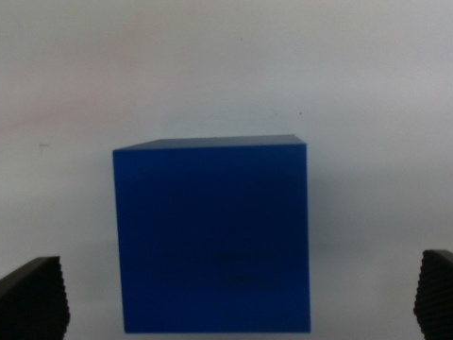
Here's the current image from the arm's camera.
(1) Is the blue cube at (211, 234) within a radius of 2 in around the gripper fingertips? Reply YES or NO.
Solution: YES
